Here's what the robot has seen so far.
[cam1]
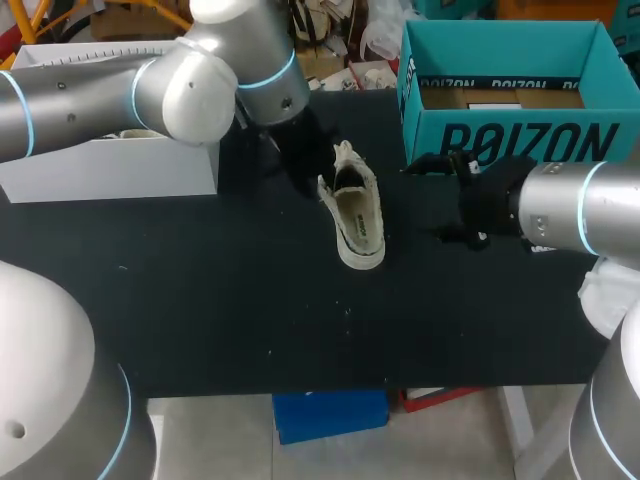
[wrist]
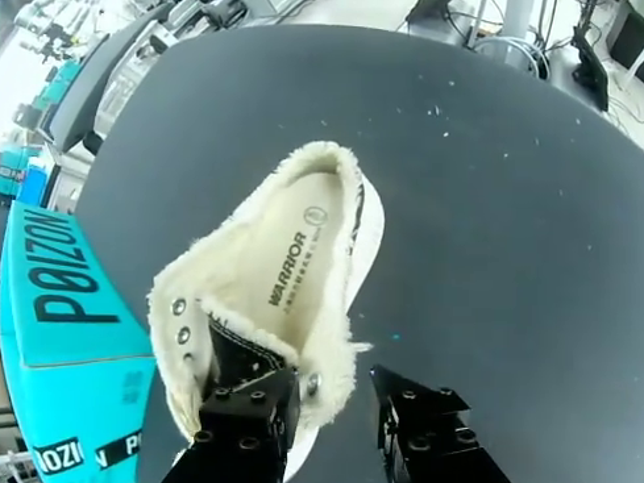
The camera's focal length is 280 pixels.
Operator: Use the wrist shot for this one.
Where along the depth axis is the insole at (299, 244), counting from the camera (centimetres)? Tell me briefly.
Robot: 18 centimetres.
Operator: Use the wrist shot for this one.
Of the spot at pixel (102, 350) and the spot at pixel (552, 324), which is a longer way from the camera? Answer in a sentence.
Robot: The spot at pixel (102, 350) is the more distant one.
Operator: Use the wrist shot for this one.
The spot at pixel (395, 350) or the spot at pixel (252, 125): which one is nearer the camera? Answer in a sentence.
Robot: That would be the spot at pixel (395, 350).
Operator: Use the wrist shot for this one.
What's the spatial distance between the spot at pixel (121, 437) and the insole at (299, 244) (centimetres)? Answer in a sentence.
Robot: I get 31 centimetres.
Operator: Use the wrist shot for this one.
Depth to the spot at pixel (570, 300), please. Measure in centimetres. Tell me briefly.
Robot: About 13 centimetres from the camera.
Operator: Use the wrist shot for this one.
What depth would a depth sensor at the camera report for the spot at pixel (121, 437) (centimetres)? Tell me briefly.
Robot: Looks like 20 centimetres.
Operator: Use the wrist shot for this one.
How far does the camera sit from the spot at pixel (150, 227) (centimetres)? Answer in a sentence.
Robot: It's roughly 27 centimetres from the lens.
